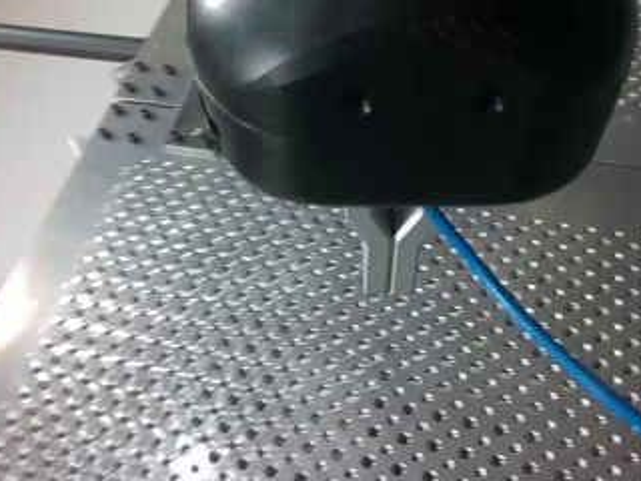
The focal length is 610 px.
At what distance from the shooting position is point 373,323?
446 mm

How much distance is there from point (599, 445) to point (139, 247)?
0.370 meters

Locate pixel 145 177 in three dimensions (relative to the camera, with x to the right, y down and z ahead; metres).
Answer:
(-0.154, -0.055, 0.544)

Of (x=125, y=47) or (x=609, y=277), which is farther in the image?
(x=125, y=47)

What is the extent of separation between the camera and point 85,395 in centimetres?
43.9

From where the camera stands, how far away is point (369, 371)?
1.388 ft

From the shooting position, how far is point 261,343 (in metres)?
0.445

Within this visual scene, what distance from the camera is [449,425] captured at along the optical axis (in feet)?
1.302

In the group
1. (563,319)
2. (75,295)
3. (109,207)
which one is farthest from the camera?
(109,207)

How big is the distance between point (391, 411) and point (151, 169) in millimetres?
302

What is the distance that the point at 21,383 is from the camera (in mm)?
450

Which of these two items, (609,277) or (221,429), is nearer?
(221,429)

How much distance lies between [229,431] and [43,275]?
0.209 m

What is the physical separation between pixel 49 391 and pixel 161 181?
19.6cm

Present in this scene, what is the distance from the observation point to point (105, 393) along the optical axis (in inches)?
17.22

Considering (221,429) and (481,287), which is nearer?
(221,429)

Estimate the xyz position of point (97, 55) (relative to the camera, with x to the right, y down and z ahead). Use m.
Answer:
(-0.251, -0.208, 0.704)

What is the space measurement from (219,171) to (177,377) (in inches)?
7.44

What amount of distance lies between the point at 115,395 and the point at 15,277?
0.472 feet

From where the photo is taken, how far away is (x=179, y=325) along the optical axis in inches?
18.13

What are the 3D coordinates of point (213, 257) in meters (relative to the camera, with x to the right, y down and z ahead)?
(-0.086, 0.014, 0.491)

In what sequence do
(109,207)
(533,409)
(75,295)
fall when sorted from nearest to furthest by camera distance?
(533,409)
(75,295)
(109,207)

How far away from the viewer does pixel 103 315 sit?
47.4cm
